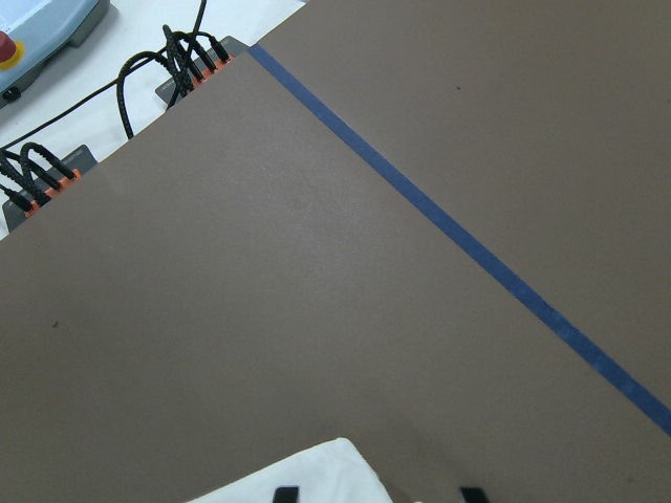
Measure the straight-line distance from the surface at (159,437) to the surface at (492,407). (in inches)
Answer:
7.0 in or so.
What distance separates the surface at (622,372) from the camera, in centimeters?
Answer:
Its depth is about 24.4 cm.
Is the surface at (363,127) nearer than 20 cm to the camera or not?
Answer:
no
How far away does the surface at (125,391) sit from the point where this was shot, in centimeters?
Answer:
Roughly 27.4 cm.
